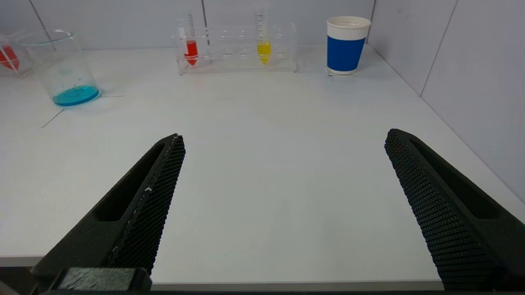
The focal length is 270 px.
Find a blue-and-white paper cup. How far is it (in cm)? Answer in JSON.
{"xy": [349, 28], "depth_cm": 44.4}
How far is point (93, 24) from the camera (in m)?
0.641
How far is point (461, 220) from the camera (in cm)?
7.6
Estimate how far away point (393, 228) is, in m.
0.243
